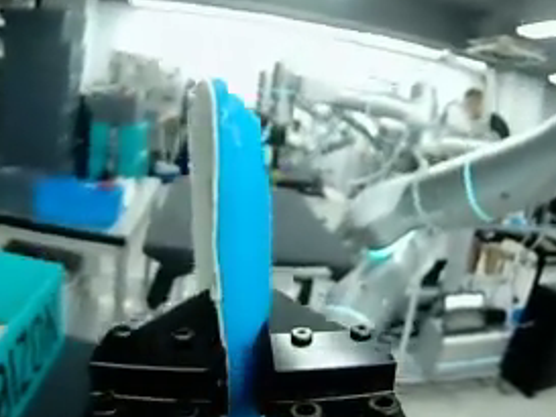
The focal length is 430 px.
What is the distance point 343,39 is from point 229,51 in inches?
55.70

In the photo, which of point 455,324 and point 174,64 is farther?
point 174,64

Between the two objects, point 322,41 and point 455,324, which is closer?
point 455,324

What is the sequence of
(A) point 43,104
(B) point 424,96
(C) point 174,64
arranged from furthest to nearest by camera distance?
(C) point 174,64
(A) point 43,104
(B) point 424,96

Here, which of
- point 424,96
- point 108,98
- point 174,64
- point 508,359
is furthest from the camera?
point 174,64

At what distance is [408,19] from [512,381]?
4158mm

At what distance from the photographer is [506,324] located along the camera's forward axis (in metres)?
2.019

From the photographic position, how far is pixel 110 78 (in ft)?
15.250

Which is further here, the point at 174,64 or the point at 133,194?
the point at 174,64

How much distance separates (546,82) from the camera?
5183mm

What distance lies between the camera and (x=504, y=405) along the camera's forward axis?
177.1 cm

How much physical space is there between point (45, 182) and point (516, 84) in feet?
19.151

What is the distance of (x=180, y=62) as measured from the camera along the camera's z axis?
4.798 m

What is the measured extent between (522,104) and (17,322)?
625.1 cm

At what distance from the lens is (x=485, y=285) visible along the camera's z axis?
98.59 inches

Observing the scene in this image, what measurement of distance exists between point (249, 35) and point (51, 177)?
153.38 inches

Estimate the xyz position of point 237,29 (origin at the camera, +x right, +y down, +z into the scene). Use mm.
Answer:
(-470, -2117, 4776)

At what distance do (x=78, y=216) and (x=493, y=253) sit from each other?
2.609 metres

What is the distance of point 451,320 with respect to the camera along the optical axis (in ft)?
6.334

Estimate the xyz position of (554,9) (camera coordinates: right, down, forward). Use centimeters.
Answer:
(300.3, -195.3, 351.1)

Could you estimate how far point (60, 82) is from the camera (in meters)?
1.533

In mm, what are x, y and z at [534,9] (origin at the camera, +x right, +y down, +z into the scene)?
(2883, -2043, 3745)

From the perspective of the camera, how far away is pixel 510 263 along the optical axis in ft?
8.967
